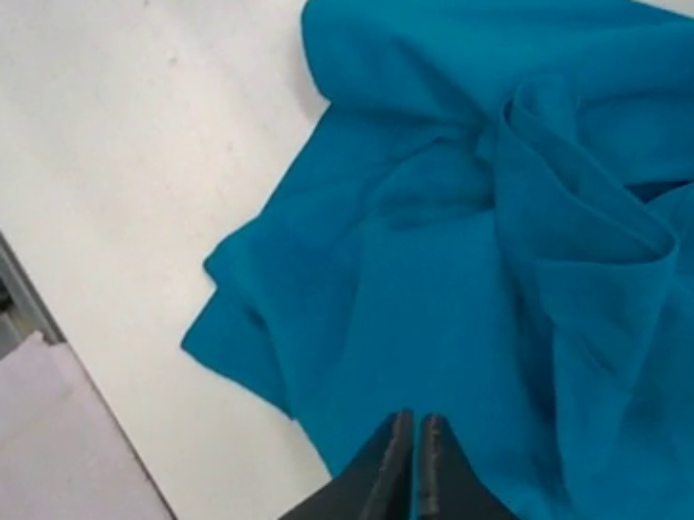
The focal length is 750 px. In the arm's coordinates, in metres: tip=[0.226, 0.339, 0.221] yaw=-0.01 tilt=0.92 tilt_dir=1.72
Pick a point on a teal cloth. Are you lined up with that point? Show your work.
Teal cloth: at (568, 218)
Spot straight below the gripper: (516, 394)
Gap right in the image: about 0.023 m
Gap up in the image: about 0.065 m
Image right, in the arm's axes = (cos(yaw), sin(yaw)) = (cos(-0.01), sin(-0.01)) = (1.000, -0.010)
Image up, in the arm's axes = (-sin(yaw), cos(yaw)) = (0.010, 1.000)
Move = gap right * image right + gap up * image up = 0.023 * (1.000, -0.010) + 0.065 * (0.010, 1.000) = (0.024, 0.065) m
New position = tip + move = (0.226, 0.339) + (0.024, 0.065) = (0.250, 0.404) m
Length of the move = sqrt(0.024^2 + 0.065^2) = 0.069 m
Lined up (within 0.02 m)? 0.069 >= 0.02, so no
